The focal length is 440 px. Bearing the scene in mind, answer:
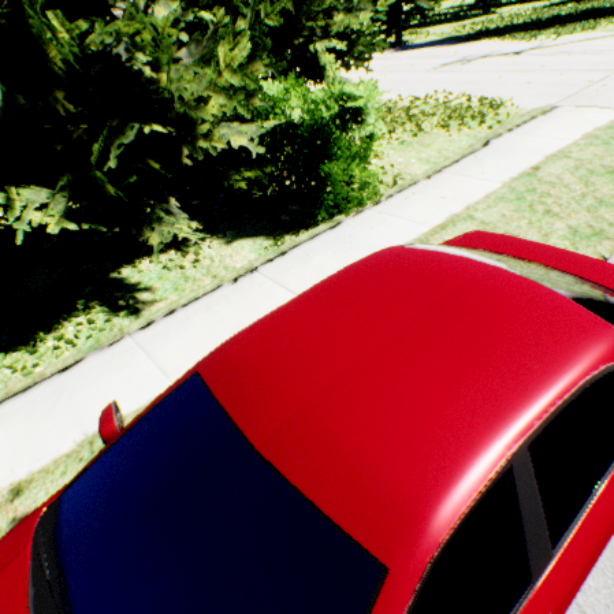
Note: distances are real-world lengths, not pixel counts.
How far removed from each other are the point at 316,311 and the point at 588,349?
122 cm

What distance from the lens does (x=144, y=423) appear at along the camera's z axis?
2162mm

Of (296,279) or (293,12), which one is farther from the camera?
(293,12)

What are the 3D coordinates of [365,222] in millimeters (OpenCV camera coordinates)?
(841, -1260, 6500)

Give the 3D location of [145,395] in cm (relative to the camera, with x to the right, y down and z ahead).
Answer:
(-156, 85, 412)

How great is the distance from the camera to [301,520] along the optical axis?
158 cm

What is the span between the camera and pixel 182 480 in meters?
1.85

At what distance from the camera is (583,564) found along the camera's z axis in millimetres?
1913

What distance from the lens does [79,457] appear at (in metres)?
3.62

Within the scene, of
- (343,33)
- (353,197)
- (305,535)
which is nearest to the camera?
(305,535)

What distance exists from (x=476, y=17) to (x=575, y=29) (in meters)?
12.0

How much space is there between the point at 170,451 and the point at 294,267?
13.0 ft

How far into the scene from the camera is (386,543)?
1.47m

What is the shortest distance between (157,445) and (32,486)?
223 centimetres

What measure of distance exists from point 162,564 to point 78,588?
0.45m

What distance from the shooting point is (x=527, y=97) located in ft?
36.3

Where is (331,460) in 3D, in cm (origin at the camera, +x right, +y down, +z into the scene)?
(8, 57, 168)

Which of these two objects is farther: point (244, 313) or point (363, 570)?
point (244, 313)

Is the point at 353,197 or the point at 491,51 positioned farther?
the point at 491,51

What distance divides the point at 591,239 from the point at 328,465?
16.8ft

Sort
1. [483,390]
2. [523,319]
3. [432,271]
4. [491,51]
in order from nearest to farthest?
[483,390]
[523,319]
[432,271]
[491,51]

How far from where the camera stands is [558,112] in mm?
9462

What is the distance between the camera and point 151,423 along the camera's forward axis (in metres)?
2.14
